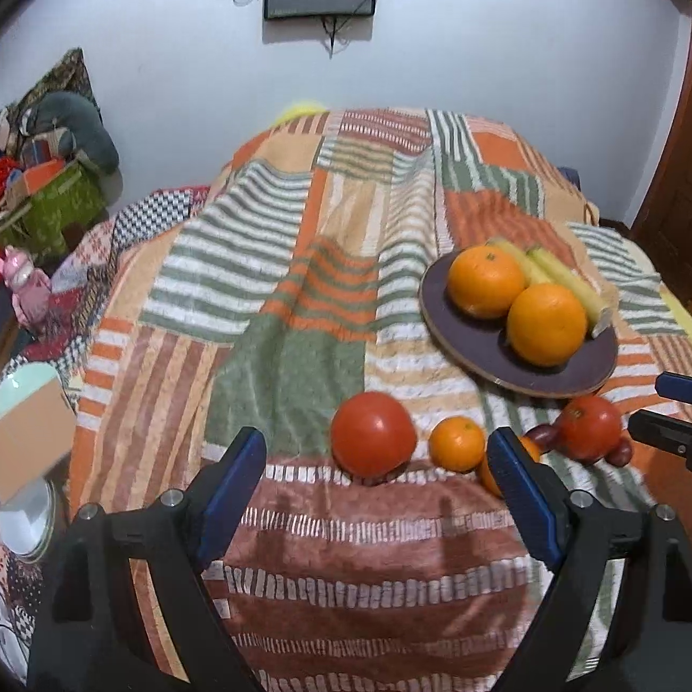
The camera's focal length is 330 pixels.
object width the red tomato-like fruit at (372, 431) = 0.046 metres
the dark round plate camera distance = 0.249 metres
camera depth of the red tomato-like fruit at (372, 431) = 0.162 metres
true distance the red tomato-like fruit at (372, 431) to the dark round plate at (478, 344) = 0.127 metres
